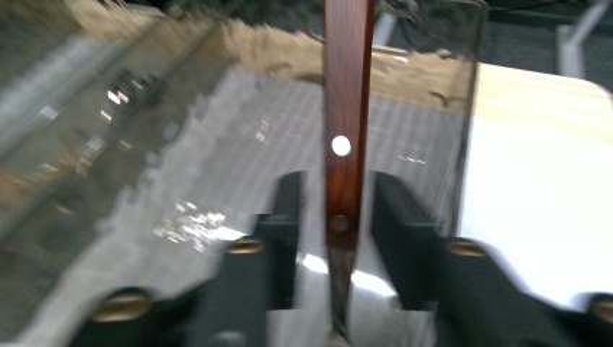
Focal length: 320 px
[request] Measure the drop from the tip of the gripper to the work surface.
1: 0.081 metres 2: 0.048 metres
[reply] 1: 0.081 metres
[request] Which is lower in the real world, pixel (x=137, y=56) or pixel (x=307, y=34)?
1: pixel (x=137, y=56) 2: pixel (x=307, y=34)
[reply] 2: pixel (x=307, y=34)
